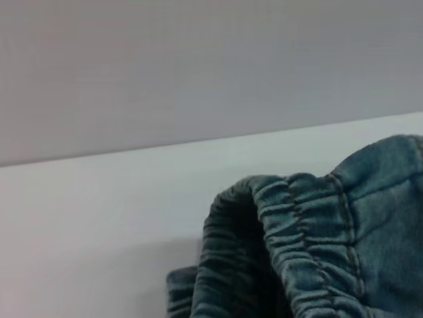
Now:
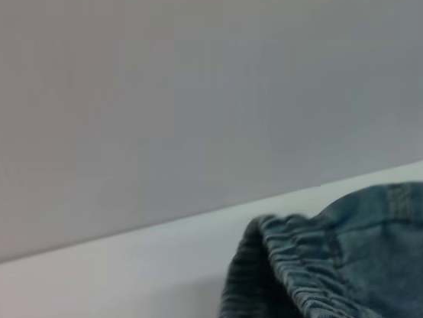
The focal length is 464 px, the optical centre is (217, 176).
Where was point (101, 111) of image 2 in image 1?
[95, 9]
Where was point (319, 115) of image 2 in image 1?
[332, 45]
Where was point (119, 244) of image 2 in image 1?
[104, 163]
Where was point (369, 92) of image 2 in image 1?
[388, 25]
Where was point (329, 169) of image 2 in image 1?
[333, 108]
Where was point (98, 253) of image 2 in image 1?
[80, 170]
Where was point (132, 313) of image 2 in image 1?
[113, 234]
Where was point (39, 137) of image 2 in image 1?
[23, 31]
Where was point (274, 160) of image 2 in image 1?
[277, 91]
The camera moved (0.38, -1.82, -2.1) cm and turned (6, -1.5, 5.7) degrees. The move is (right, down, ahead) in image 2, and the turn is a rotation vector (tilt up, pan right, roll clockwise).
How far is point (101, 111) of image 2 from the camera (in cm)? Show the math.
Same point in image 1: (95, 9)
Lens distortion: small
Without the rotation = (95, 9) rotated by (-6, 1.5, -5.7) degrees = (98, 75)
Disparity in y = 75 − 111 = -36 px
Pixels from centre = 75 − 176 = -101 px
Depth = (focal length × move down − pixels from centre × move ahead) / disparity = (464 × (-1.82) − (-101) × (-2.1)) / (-36) = (-844.48 − 212.1) / (-36) = -1056.58 / (-36) = 29.3 cm
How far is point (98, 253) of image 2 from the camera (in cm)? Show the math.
Same point in image 1: (80, 170)
Lens distortion: small
Without the rotation = (80, 170) rotated by (-6, 1.5, -5.7) degrees = (95, 232)
Disparity in y = 232 − 253 = -21 px
Pixels from centre = 232 − 176 = 56 px
Depth = (focal length × move down − pixels from centre × move ahead) / disparity = (464 × (-1.82) − 56 × (-2.1)) / (-21) = (-844.48 − (-117.6)) / (-21) = -726.88 / (-21) = 34.6 cm
